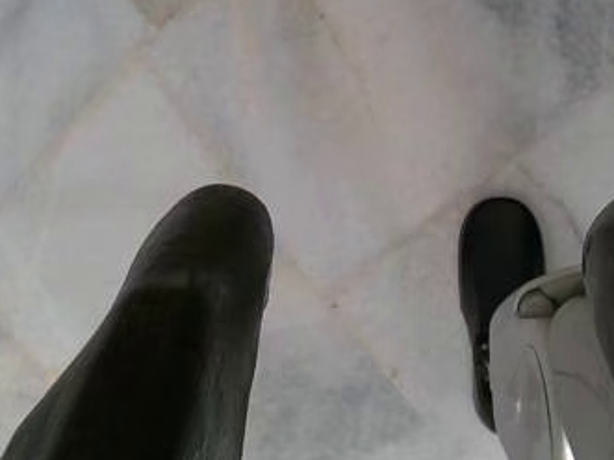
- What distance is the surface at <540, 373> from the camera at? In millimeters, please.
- 319 millimeters.
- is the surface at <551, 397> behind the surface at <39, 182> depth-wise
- Nope.
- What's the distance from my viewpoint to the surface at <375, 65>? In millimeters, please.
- 631 millimeters.
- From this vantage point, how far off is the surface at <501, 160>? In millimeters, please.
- 618 millimeters.
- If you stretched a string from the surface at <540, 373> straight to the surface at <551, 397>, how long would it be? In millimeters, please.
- 24 millimeters.
